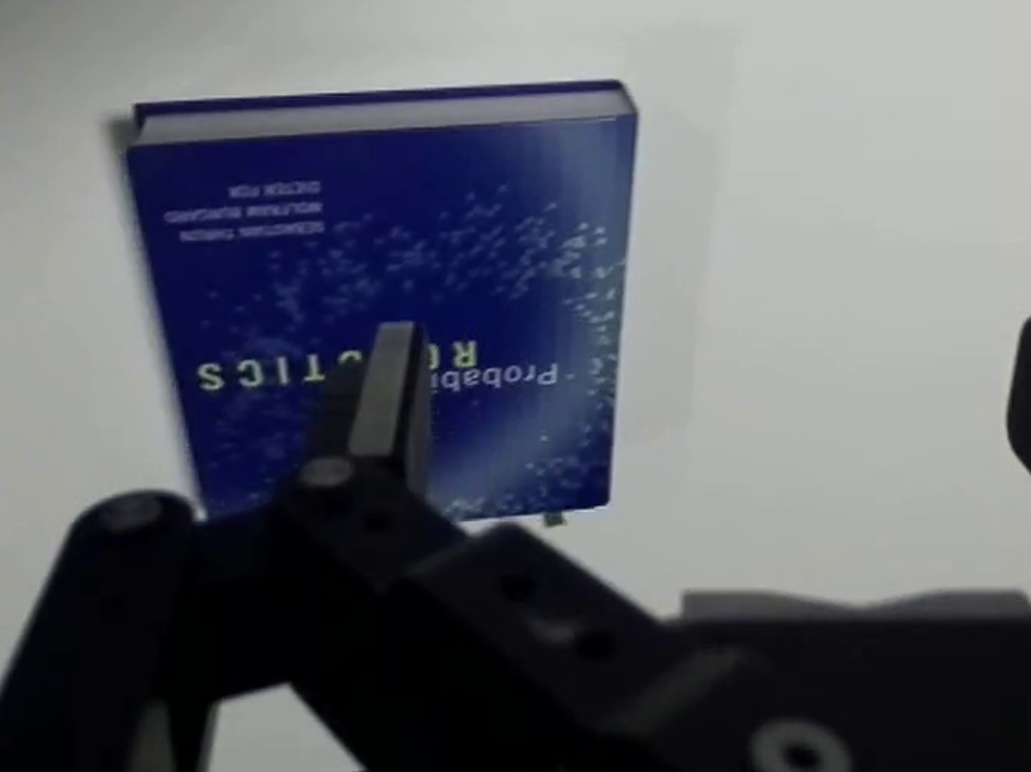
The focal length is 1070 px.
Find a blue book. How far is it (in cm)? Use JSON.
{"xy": [347, 212], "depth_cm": 44.8}
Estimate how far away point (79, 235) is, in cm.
47.7
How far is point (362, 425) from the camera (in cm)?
12.6
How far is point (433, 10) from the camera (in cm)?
44.3
